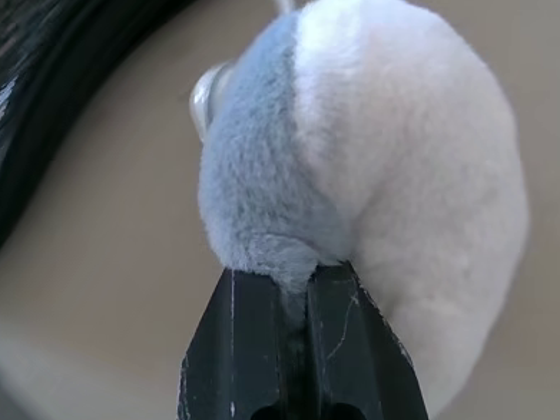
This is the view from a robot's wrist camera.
What distance is the point at (132, 125) from the camera at? Report lengths in inches. -> Approx. 7.2 in.
What's the 3D distance the point at (381, 227) to the point at (334, 356)? Report lengths in inches. -> Approx. 1.4 in.
Need to know how much deeper the point at (63, 210) is than the point at (381, 227). Report lengths in inches. -> Approx. 2.8 in.
